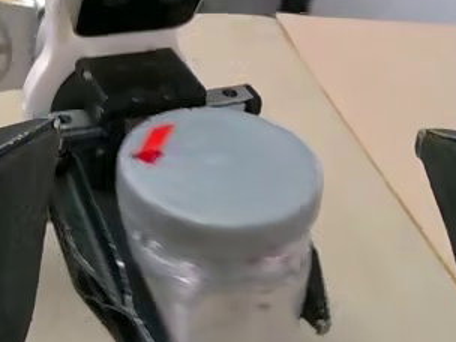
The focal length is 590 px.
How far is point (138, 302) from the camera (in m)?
0.140
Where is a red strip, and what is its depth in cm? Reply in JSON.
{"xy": [152, 149], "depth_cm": 14.5}
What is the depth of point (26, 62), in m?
0.269
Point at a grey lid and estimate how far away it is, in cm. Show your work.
Location: (231, 186)
Endpoints: (117, 183), (321, 183)
Size in pixels = 321 − 117 = 204 px
Physical size ≈ 4.8 cm
Depth = focal length × physical size ÷ size in pixels = 590 × 4.8 ÷ 204 = 13.9 cm
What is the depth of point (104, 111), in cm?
17.9
